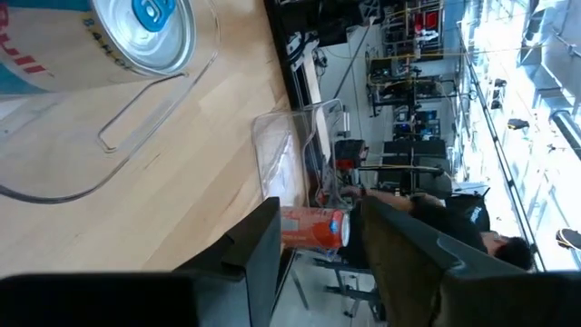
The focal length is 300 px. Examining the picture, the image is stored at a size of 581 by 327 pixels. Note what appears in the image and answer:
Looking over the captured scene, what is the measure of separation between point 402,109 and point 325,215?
162.63 inches

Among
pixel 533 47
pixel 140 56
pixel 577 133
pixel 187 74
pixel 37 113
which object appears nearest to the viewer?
pixel 140 56

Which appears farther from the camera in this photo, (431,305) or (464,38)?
(464,38)

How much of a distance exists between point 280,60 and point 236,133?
0.204 metres

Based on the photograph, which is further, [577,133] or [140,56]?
[577,133]

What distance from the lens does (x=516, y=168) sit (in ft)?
12.659

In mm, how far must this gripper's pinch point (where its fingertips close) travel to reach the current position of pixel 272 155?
428

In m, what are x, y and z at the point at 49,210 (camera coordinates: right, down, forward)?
(-0.173, 0.033, 0.211)

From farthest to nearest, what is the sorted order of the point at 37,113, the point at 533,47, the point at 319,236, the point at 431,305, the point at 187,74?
the point at 533,47, the point at 319,236, the point at 187,74, the point at 37,113, the point at 431,305

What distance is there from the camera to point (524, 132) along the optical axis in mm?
3805

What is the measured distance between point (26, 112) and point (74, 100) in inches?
1.32

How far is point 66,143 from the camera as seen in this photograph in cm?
22.2

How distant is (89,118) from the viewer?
0.777ft

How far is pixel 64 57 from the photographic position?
0.123 meters

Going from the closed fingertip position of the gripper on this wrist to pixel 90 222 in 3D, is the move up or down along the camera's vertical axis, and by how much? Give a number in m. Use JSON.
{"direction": "down", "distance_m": 0.029}

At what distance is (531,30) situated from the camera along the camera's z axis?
3.643m

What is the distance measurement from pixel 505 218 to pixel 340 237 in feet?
14.521

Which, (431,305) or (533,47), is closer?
(431,305)

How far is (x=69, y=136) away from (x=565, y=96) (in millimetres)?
4666

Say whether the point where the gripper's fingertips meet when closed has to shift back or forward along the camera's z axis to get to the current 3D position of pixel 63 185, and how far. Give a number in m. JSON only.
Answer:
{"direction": "forward", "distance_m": 0.110}

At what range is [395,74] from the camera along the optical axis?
4.139 metres

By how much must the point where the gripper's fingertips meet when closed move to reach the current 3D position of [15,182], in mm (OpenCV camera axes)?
(-191, -7, 85)

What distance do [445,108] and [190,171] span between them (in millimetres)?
4526

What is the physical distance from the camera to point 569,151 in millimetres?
3269

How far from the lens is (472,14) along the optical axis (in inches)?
153.14

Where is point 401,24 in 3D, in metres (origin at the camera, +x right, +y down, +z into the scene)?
(1.566, -1.934, 4.064)

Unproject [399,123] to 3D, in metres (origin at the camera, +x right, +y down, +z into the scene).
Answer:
(1.595, -0.586, 4.230)
